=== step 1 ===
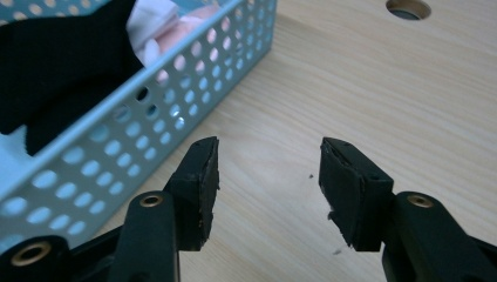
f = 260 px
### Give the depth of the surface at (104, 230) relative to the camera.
0.169 metres

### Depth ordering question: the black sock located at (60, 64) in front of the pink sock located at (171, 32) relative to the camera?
yes

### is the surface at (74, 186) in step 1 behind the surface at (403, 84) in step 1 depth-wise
no

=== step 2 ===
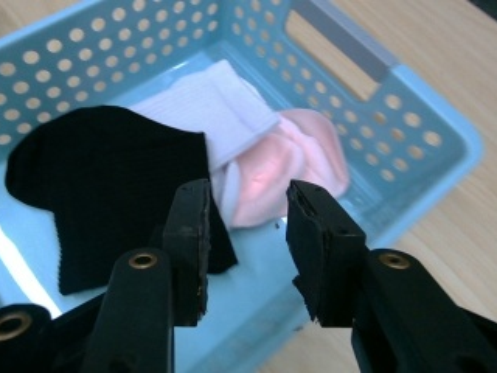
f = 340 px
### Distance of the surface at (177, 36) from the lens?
0.256 metres

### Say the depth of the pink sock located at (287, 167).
0.231 metres

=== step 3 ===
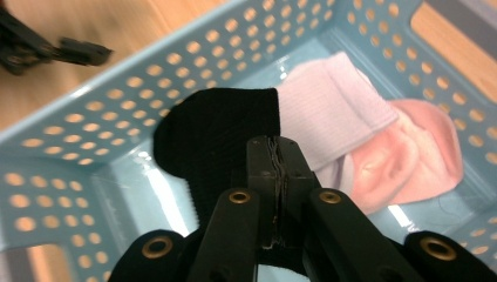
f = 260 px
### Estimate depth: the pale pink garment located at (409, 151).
0.180 metres

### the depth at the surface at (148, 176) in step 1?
0.185 metres

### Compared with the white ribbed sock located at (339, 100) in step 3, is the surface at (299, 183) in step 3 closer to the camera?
yes

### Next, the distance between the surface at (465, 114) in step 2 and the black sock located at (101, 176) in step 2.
0.292 metres

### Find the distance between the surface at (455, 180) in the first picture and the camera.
0.183 metres

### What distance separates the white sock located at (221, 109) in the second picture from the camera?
0.232 metres

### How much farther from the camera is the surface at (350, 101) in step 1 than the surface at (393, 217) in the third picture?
0.034 metres

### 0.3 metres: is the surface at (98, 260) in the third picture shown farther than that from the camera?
no

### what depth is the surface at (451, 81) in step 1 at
0.232 metres

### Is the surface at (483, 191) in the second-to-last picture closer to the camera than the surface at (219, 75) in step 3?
no

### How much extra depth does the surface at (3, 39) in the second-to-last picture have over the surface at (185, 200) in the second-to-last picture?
0.083 metres

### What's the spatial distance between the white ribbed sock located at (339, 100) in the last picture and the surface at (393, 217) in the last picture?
0.096 metres

